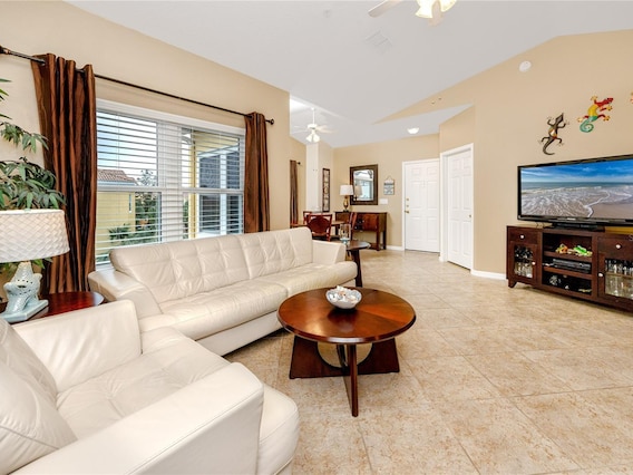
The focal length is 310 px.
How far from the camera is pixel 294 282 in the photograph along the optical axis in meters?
2.66

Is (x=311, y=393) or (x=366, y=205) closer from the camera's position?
(x=311, y=393)

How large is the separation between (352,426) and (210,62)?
338cm

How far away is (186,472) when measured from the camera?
71 centimetres

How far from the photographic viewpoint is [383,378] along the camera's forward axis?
1.98m

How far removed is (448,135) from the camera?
536cm

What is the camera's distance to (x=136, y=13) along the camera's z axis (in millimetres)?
2470

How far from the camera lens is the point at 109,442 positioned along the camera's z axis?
0.66 m

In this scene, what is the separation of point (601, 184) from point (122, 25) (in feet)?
15.5

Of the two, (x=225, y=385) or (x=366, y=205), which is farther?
(x=366, y=205)

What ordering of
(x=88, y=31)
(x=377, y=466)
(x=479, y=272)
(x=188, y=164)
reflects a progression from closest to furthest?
(x=377, y=466)
(x=88, y=31)
(x=188, y=164)
(x=479, y=272)

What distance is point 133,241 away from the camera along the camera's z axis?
108 inches

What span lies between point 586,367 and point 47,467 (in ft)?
9.14

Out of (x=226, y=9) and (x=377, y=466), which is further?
(x=226, y=9)

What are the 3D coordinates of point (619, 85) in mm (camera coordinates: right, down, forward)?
(3184, -1601, 3359)

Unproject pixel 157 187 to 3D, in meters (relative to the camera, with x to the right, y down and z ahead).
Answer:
(-1.47, -0.46, 2.88)

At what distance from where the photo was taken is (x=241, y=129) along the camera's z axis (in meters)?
3.52

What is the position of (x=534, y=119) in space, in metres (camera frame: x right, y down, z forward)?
(2.72, -1.47, 3.98)

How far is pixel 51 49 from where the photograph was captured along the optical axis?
2.20 meters

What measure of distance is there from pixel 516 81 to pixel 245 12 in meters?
3.47

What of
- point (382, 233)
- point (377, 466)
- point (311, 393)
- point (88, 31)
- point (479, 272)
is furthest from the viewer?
point (382, 233)

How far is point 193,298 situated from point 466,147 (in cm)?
448

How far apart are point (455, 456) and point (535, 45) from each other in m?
4.59
